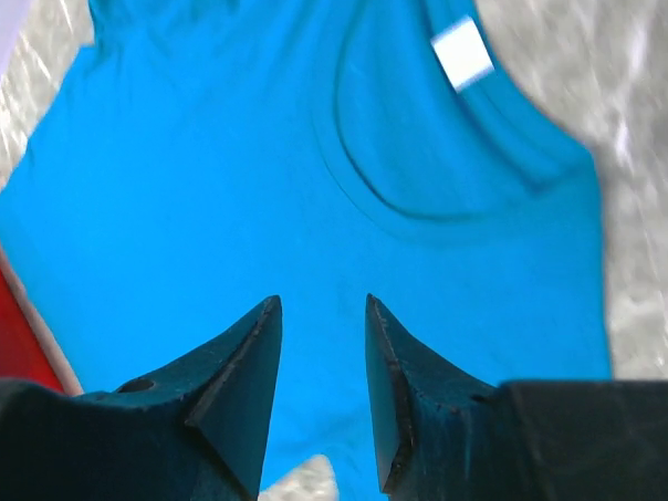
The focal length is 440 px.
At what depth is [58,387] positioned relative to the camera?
605mm

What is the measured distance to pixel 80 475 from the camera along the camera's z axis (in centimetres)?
4.2

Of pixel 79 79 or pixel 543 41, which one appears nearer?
pixel 543 41

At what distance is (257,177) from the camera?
0.325 metres

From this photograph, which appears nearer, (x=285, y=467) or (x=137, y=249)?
(x=285, y=467)

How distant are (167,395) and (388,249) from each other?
0.224m

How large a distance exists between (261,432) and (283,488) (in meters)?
0.340

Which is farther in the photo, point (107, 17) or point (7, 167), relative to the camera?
point (7, 167)

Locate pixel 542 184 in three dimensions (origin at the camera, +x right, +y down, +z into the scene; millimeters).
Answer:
(109, -35, 224)

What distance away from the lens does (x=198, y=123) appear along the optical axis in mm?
342

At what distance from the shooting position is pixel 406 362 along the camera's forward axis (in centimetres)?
8.8

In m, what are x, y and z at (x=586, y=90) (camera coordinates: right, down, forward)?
(0.121, -0.077, 0.206)

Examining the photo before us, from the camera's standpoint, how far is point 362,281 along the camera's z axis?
0.298 metres

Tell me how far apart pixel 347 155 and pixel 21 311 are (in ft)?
1.910

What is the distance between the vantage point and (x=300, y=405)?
0.362 metres

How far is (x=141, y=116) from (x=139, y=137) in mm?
19

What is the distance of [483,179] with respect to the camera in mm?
239

